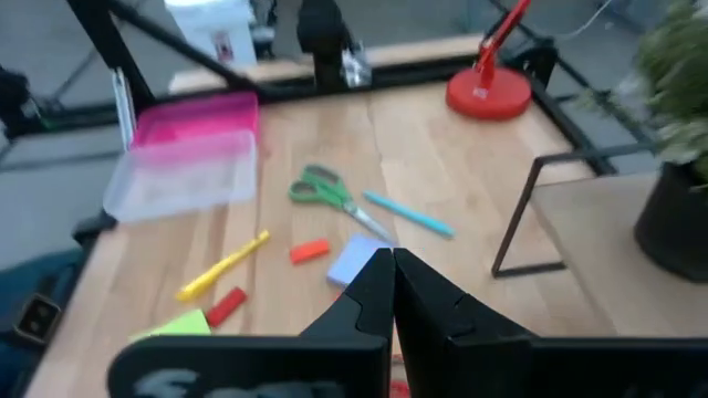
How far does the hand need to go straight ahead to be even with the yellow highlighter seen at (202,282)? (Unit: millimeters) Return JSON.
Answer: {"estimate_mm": 276}
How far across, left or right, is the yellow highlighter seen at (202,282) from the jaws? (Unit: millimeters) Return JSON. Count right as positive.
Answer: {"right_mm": -196}
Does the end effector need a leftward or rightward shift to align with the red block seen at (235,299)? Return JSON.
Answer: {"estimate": "left"}
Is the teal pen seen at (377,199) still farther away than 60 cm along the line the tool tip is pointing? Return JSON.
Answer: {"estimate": false}
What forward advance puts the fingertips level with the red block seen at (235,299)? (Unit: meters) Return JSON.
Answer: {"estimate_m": 0.255}
